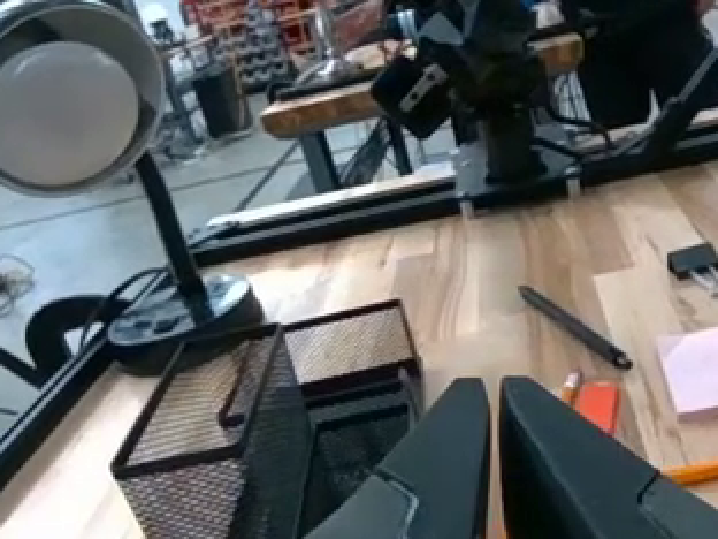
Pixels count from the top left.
Does the surface at (581, 178) fall at a range of less than 1m from the camera? yes
Estimate how far from the lens the surface at (551, 448) is. Use m. A rough figure will do. 0.08m
What's the distance from my viewpoint to the surface at (79, 252), in m? A rough figure will do. 4.12m
Is the surface at (491, 217) further back in the scene than the surface at (615, 266)? yes
What's the depth of the surface at (378, 388) in this frame, in m? A rough figure will do. 0.39m
